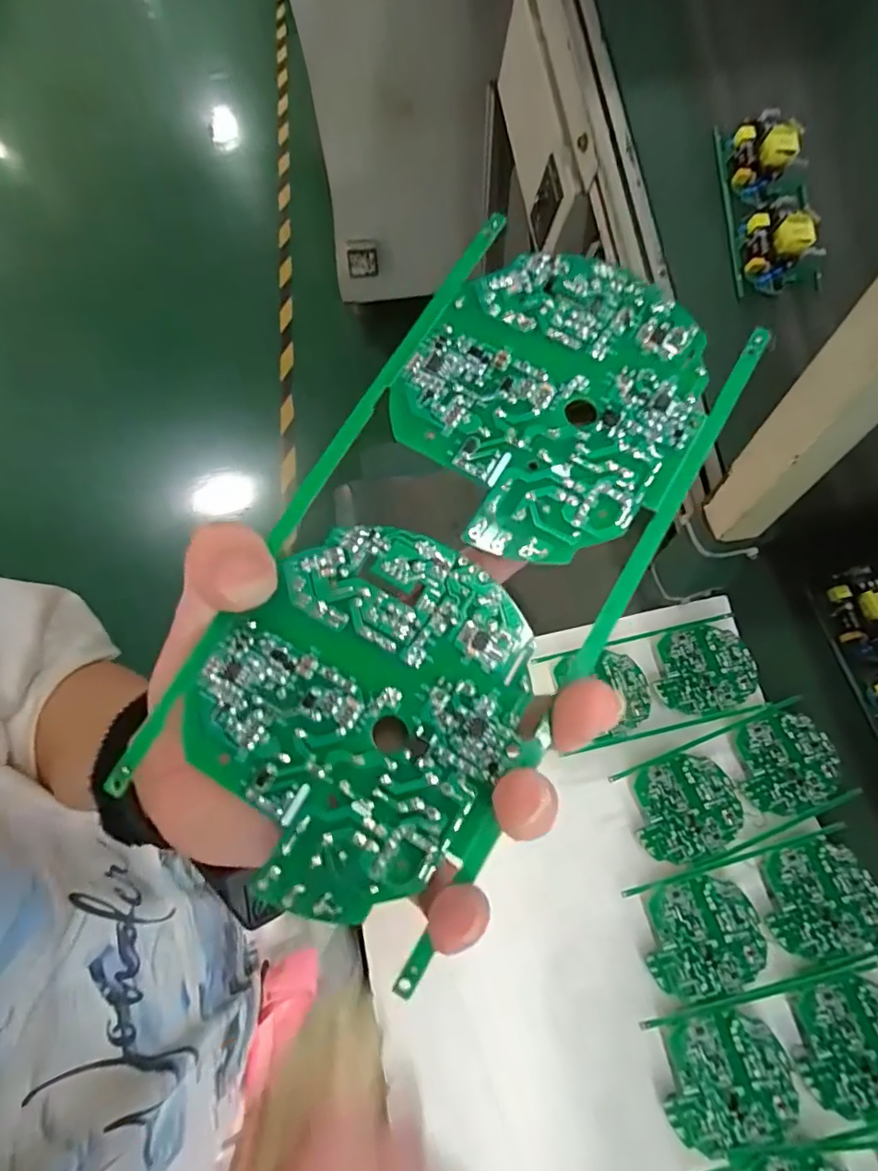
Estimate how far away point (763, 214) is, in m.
0.57
